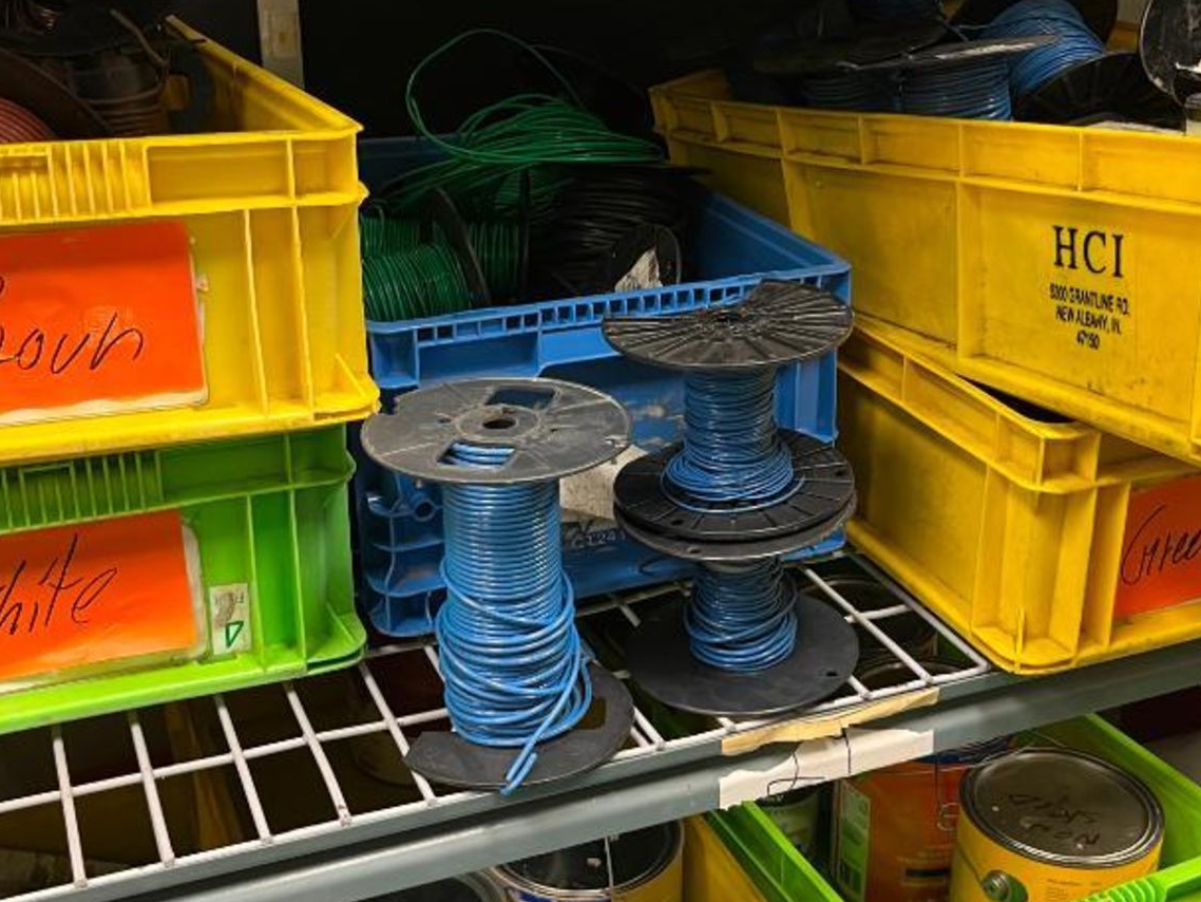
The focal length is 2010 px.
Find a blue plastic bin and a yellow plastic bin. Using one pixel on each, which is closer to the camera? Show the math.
Blue plastic bin: pixel (577, 360), depth ≈ 129.0 cm
Yellow plastic bin: pixel (13, 293), depth ≈ 108.6 cm
Comparison: 108.6 < 129.0
Closer: yellow plastic bin
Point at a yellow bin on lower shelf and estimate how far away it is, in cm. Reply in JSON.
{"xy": [1090, 522], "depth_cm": 127.7}
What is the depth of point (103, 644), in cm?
118.3
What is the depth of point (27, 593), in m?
1.160
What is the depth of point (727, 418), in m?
1.221
